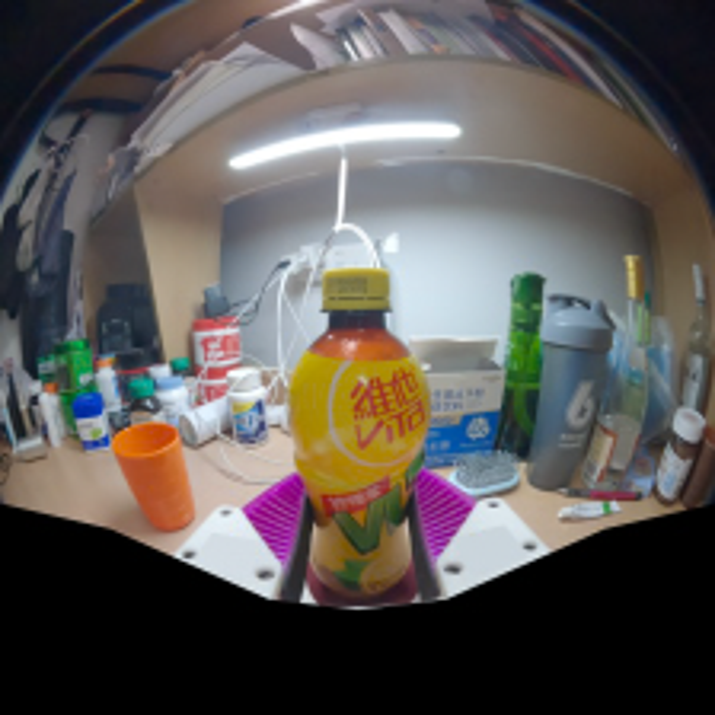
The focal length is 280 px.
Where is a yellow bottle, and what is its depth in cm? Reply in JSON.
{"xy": [359, 397], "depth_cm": 8.3}
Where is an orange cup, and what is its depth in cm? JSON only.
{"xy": [151, 454], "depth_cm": 16.4}
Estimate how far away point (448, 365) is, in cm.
33.5
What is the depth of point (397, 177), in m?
0.481
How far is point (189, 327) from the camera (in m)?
0.511
